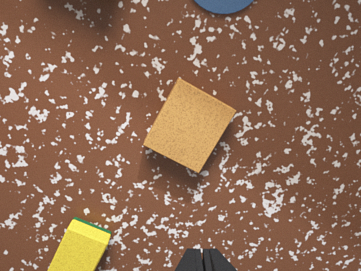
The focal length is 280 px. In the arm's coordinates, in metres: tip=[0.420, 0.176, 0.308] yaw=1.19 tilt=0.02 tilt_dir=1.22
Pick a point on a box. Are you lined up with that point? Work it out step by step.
Box: at (189, 126)
Where the gripper would land: (178, 121)
Error right in the picture ≈ 0.014 m
Error up in the picture ≈ -0.006 m
Picture right, in the arm's axes = (cos(yaw), sin(yaw)) = (cos(1.19), sin(1.19)) = (0.372, 0.928)
Picture up, in the arm's axes = (-sin(yaw), cos(yaw)) = (-0.928, 0.372)
Move = error right * picture right + error up * picture up = 0.014 * (0.372, 0.928) + (-0.006) * (-0.928, 0.372) = (0.011, 0.011) m
New position = tip + move = (0.420, 0.176) + (0.011, 0.011) = (0.431, 0.187) m
Distance to move = sqrt(0.011^2 + 0.011^2) = 0.016 m
Lined up (within 0.02 m)? 0.016 < 0.02, so yes
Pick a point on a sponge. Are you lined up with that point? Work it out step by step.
Sponge: at (81, 247)
Where the gripper would land: (178, 121)
Error right in the picture ≈ -0.131 m
Error up in the picture ≈ -0.176 m
Picture right, in the arm's axes = (cos(yaw), sin(yaw)) = (cos(1.19), sin(1.19)) = (0.372, 0.928)
Picture up, in the arm's axes = (-sin(yaw), cos(yaw)) = (-0.928, 0.372)
Move = error right * picture right + error up * picture up = -0.131 * (0.372, 0.928) + (-0.176) * (-0.928, 0.372) = (0.115, -0.187) m
New position = tip + move = (0.420, 0.176) + (0.115, -0.187) = (0.535, -0.011) m
Distance to move = sqrt(0.115^2 + (-0.187)^2) = 0.220 m
Lined up (within 0.02 m)? 0.220 >= 0.02, so no
